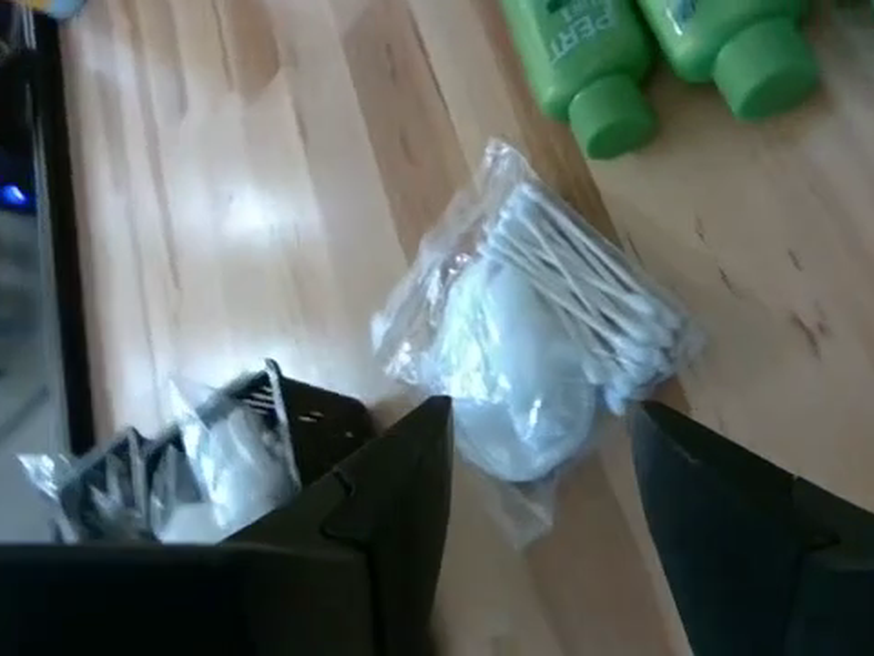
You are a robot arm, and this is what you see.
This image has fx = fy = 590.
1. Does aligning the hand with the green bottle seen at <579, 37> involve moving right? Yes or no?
yes
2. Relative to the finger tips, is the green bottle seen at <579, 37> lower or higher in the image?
higher
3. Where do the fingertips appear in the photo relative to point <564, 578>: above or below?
above
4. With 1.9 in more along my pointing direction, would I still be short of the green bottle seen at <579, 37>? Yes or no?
yes
